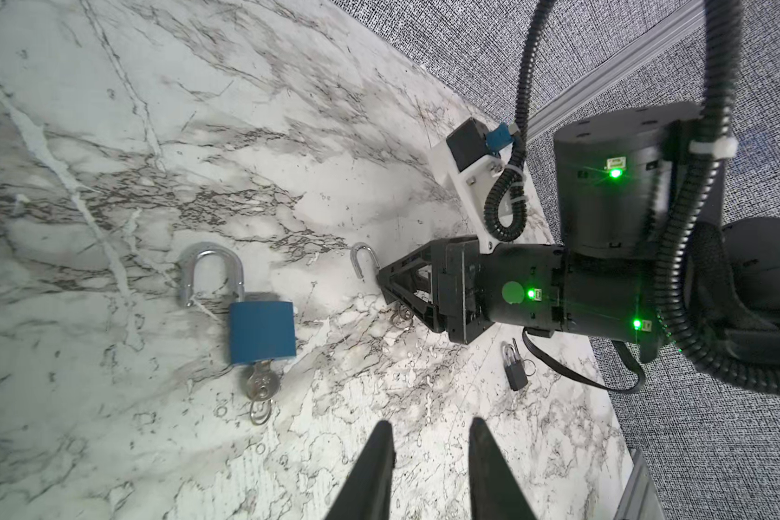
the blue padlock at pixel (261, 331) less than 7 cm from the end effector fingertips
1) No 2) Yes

1

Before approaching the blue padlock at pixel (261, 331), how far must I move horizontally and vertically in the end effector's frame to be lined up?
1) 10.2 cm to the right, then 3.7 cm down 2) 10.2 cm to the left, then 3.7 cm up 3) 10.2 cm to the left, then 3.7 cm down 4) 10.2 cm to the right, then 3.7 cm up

3

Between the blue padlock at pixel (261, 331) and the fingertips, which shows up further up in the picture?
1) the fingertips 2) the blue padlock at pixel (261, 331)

2

